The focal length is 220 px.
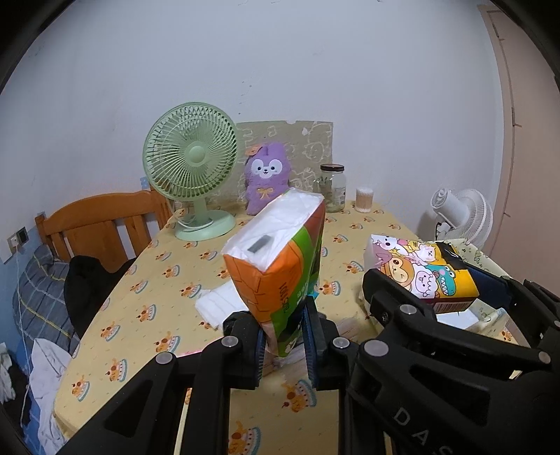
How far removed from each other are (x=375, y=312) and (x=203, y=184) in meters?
0.431

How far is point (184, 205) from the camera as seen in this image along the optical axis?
701mm

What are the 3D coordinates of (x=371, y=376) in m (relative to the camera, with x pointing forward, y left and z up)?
(0.047, -0.024, -0.036)

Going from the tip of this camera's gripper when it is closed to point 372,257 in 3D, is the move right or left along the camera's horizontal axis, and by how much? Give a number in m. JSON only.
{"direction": "right", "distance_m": 0.054}

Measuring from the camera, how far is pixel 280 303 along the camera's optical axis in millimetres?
73

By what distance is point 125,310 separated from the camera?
0.931ft

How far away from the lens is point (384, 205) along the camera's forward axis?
76.2 centimetres

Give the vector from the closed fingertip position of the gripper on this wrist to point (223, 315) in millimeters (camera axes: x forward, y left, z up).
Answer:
(133, 77, -57)

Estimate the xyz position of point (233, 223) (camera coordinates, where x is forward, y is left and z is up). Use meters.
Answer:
(0.565, 0.130, 0.056)

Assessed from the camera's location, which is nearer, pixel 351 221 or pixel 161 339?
pixel 161 339

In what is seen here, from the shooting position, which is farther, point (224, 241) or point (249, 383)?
point (224, 241)

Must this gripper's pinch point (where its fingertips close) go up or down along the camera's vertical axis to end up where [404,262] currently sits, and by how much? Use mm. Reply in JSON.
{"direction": "up", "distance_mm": 25}

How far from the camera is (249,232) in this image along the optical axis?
77mm

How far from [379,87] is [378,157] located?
10.59 inches

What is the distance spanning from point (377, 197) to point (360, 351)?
0.799 m

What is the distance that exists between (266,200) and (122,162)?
562 millimetres

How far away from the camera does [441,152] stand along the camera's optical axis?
2.181ft

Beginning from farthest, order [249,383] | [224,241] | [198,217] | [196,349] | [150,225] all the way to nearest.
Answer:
[150,225] > [198,217] > [224,241] > [196,349] > [249,383]

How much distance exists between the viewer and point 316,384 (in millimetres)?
61

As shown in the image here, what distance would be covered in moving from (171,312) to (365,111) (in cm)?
78.0

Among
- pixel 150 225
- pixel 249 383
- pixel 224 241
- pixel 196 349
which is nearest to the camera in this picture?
pixel 249 383

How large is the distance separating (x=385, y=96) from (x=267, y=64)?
416 millimetres

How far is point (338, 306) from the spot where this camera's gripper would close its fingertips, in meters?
0.198

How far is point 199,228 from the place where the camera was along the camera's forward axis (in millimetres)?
511

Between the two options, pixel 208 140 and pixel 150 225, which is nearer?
pixel 208 140

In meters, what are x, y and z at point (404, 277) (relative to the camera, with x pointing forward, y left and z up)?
(0.103, -0.066, -0.018)

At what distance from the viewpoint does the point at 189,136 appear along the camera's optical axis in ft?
1.192
